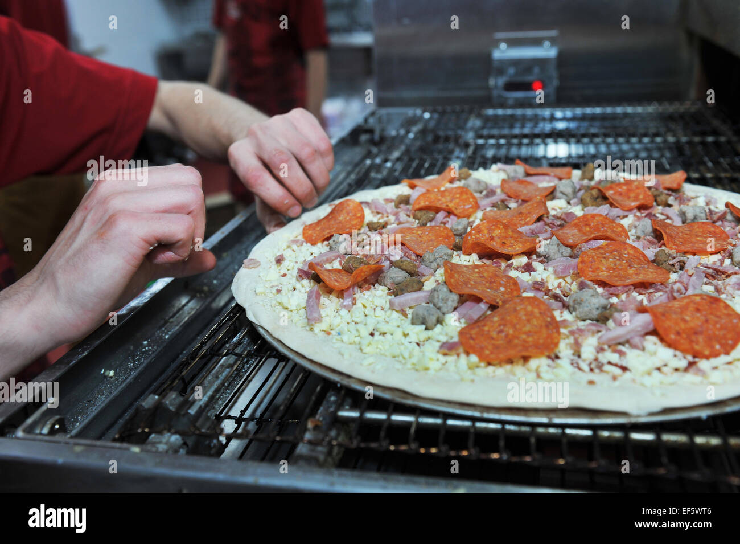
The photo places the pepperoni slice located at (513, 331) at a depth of 390mm.
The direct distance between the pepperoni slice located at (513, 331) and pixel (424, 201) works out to 160mm.
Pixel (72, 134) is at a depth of 578mm.
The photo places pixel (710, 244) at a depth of 451mm.
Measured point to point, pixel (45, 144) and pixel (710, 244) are 446mm apart.
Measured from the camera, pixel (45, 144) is 571mm away.
